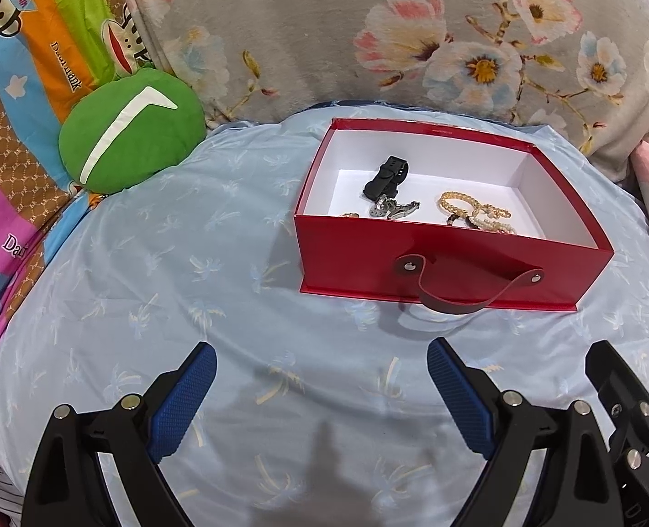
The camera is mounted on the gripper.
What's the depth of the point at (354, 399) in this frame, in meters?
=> 0.200 meters
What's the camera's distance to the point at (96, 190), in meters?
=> 0.446 meters
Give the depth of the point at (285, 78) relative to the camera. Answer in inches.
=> 19.5 inches
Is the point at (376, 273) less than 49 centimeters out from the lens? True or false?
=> True
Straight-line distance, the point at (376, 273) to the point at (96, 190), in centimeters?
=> 59.9 centimeters
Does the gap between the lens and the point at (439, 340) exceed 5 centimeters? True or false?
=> True
